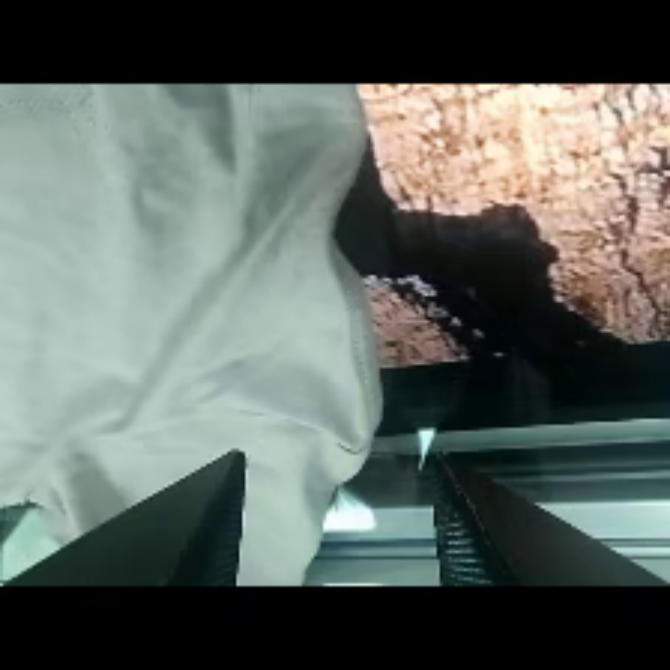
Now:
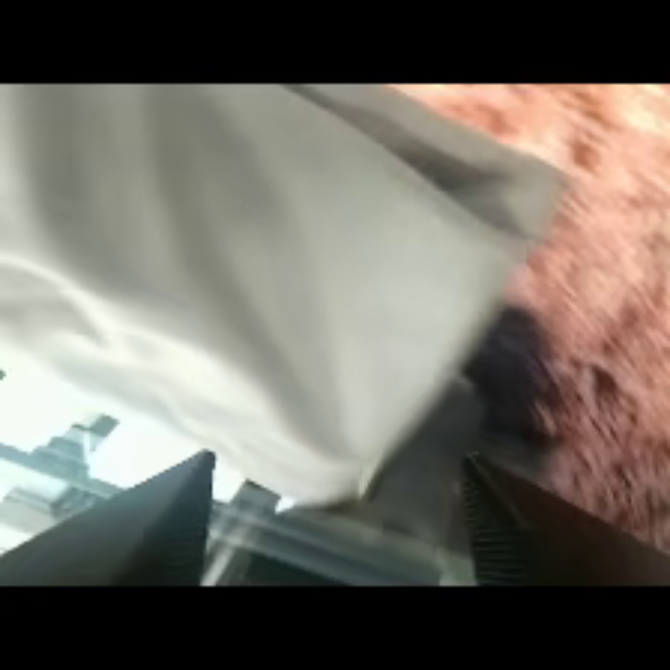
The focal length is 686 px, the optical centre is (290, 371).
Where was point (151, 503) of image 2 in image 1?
on the gripper
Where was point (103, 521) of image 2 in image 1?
on the gripper
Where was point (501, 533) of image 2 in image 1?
on the gripper
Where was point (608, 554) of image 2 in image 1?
on the gripper
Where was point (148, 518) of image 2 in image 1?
on the gripper
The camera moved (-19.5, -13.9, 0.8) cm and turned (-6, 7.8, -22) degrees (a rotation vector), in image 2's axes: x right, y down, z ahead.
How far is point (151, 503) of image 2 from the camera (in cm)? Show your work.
Same point in image 1: it moves with the camera, so can't triangulate
Depth ≈ 13.2 cm
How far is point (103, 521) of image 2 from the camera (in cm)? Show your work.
Same point in image 1: it moves with the camera, so can't triangulate
Depth ≈ 12.2 cm
